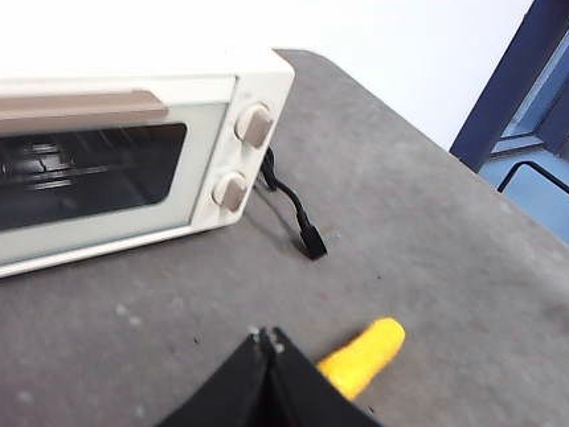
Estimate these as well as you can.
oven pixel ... (x=46, y=161)
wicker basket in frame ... no
